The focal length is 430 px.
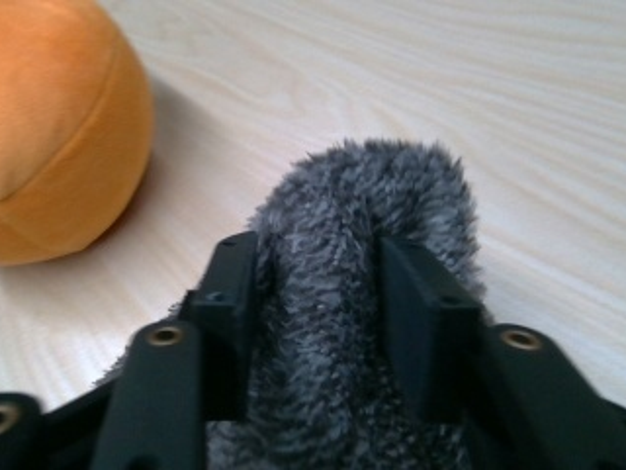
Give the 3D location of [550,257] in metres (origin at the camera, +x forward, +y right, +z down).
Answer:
(0.166, 0.088, 0.008)

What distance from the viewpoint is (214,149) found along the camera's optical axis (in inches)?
8.85

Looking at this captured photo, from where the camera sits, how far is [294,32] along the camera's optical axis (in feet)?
0.904

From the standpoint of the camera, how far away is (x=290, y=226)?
0.316ft

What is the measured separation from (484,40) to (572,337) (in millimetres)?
169

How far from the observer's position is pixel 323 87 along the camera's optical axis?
240 millimetres

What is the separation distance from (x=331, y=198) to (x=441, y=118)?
0.459ft

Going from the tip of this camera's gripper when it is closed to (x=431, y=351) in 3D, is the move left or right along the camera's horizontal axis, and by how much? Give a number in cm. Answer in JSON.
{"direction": "right", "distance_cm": 2.1}

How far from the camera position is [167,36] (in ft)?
0.978

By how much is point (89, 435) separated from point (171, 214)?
154mm

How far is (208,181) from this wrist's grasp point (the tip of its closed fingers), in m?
0.117

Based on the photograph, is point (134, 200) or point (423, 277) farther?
point (134, 200)

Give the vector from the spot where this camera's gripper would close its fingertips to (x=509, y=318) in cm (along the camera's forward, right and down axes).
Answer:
(4.2, 7.0, 2.3)

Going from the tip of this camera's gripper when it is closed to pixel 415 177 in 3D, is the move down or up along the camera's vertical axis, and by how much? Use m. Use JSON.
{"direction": "up", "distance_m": 0.020}

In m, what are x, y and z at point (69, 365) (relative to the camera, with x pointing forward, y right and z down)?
(0.165, -0.100, 0.053)

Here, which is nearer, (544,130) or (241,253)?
(241,253)

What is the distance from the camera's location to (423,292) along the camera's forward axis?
0.250 feet

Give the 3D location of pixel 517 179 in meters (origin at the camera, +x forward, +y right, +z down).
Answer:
(0.187, 0.086, -0.024)

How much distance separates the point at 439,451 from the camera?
8.6cm

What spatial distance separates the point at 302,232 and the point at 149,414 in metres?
0.053

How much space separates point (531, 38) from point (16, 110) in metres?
0.248

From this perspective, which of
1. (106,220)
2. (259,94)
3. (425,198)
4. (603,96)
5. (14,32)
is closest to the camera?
(425,198)

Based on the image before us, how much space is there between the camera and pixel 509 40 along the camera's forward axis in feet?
0.783

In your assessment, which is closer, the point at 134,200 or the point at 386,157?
the point at 386,157

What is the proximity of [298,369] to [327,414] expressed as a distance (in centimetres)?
1.0

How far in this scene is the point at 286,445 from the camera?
0.273ft

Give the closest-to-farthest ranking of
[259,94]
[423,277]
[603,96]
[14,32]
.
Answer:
[423,277] → [14,32] → [603,96] → [259,94]
